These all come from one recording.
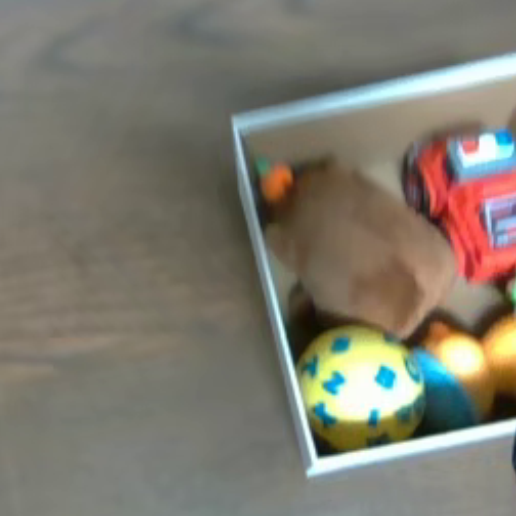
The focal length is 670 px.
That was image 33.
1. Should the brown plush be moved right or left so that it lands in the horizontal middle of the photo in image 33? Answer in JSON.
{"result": "left"}
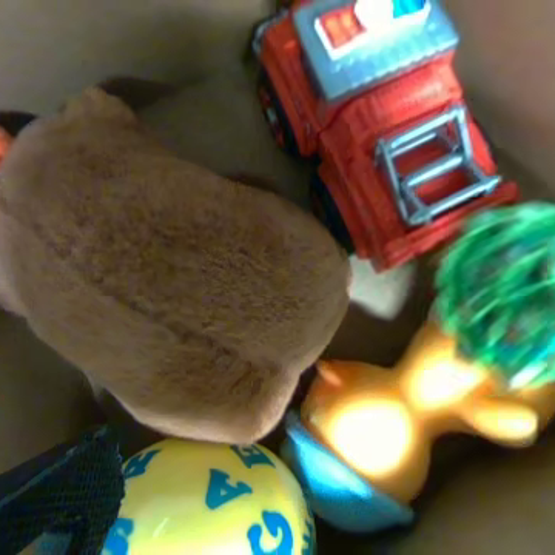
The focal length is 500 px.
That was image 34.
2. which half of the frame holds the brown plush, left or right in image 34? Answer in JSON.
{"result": "left"}
